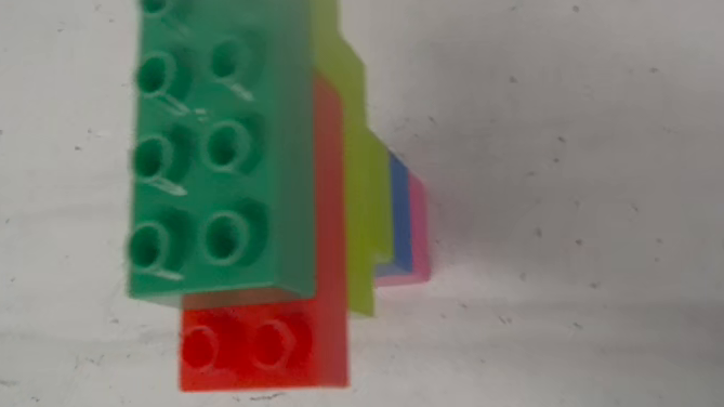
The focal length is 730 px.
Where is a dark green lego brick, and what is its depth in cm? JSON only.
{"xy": [221, 241], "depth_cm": 13.5}
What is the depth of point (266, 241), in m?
0.134
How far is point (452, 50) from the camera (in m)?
0.252
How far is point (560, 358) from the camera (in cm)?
21.7
